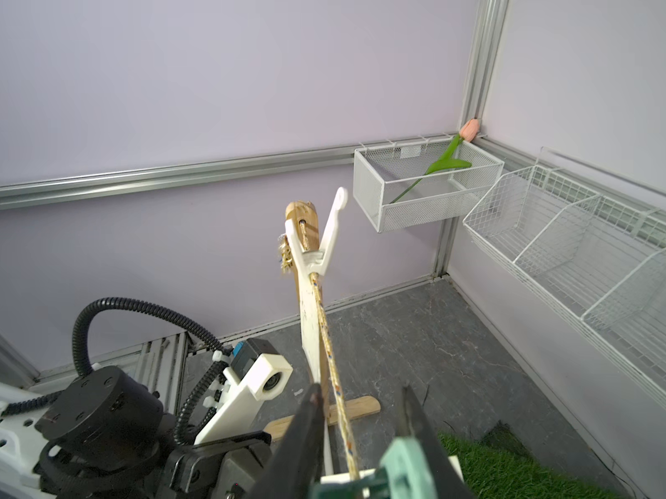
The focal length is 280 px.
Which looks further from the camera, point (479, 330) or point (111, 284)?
point (479, 330)

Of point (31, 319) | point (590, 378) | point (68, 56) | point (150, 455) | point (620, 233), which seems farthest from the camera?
point (31, 319)

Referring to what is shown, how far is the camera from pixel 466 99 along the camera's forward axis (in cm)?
59.6

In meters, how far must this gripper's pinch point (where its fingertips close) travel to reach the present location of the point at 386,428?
0.51

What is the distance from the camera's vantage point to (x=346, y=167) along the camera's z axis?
1.975 feet

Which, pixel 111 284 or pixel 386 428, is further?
pixel 111 284

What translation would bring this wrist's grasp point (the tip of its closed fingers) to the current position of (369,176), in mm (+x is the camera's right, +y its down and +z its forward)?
(62, -179, 432)

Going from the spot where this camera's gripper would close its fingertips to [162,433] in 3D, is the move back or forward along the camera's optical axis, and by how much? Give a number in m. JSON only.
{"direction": "forward", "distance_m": 0.164}

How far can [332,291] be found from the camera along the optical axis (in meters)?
0.78

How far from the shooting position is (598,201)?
15.58 inches

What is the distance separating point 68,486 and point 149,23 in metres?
0.51

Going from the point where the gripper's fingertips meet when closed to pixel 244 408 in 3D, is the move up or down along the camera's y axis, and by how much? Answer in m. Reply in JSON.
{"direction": "down", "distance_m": 0.081}

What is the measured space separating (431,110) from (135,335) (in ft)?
2.69

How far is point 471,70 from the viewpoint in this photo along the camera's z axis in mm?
566

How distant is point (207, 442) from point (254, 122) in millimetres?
456

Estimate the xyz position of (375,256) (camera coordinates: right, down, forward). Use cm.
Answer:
(12.0, 1.6, 75.4)

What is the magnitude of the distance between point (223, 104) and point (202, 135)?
6.3 centimetres

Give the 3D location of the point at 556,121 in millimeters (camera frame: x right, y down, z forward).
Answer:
(393, -210, 452)

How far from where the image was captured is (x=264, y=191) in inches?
22.85

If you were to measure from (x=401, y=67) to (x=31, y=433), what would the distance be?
0.67 m

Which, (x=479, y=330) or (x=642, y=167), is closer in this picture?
(x=642, y=167)

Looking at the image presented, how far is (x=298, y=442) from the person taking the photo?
0.232ft

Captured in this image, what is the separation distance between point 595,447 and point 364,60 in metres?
0.78

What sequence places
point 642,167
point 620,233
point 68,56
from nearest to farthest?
point 642,167 → point 620,233 → point 68,56

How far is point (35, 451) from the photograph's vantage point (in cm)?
23.3

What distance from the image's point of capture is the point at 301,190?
1.974 ft

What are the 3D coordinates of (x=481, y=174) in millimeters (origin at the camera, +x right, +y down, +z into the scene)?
(317, -150, 566)
